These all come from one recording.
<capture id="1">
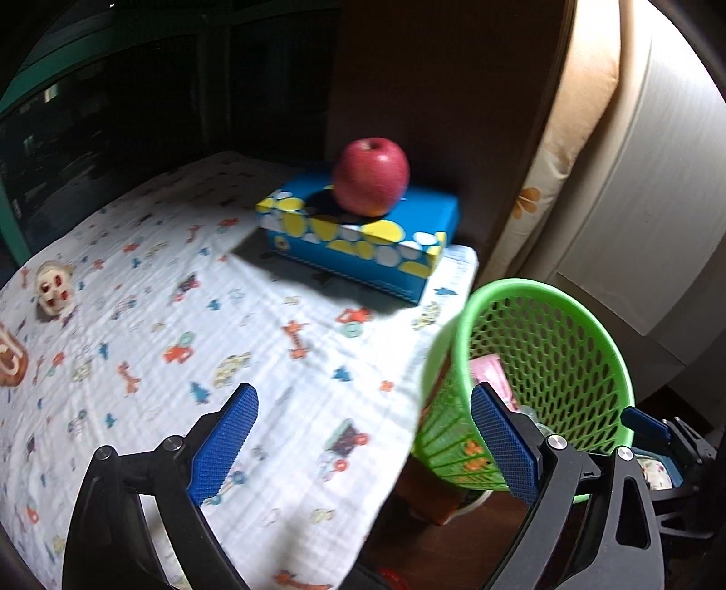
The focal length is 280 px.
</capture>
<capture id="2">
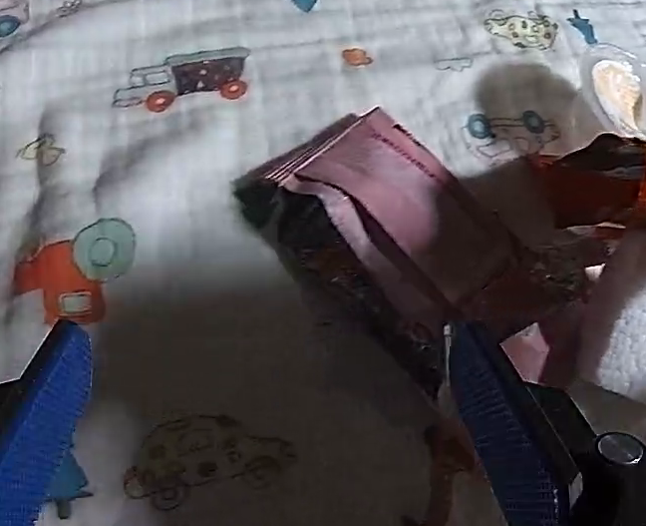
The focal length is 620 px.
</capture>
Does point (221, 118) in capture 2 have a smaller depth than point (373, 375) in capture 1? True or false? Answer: true
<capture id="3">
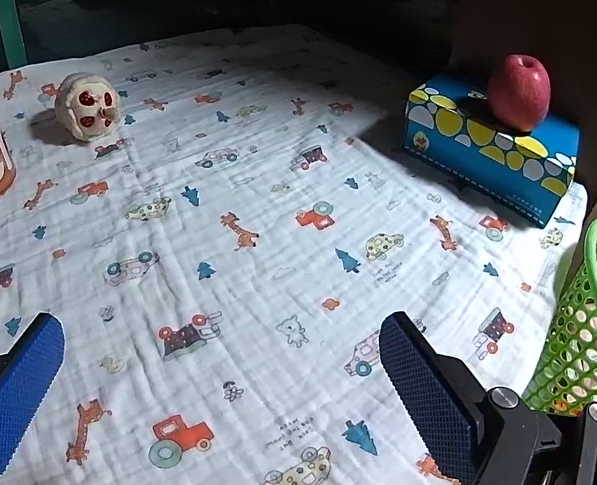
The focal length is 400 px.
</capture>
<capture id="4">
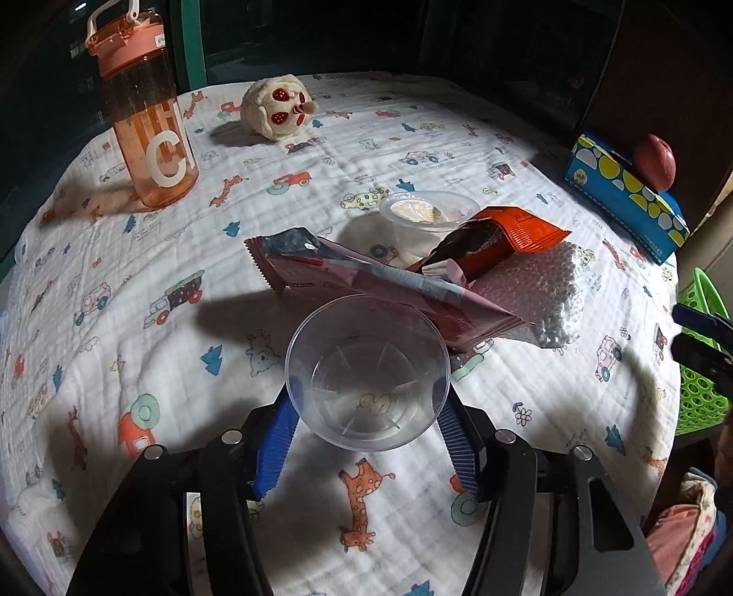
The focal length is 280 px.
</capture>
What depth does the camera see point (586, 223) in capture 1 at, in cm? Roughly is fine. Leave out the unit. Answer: 44
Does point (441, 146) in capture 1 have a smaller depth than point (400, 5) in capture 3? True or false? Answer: true
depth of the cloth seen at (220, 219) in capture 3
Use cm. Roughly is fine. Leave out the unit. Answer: 38
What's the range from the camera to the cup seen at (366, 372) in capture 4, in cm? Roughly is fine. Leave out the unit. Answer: 13
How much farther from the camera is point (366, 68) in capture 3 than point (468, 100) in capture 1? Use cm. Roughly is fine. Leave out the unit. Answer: 44
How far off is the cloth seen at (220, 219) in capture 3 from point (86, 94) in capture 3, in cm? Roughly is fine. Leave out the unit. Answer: 23
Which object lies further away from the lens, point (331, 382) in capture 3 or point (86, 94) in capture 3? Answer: point (86, 94) in capture 3
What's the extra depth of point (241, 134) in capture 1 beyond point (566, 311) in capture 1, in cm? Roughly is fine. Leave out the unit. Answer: 31
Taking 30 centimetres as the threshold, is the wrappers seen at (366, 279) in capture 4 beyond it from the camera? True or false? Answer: false
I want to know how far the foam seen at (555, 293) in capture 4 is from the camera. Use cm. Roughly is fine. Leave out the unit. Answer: 10
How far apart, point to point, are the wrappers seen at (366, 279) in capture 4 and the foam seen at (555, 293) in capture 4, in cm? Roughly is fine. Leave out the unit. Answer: 8
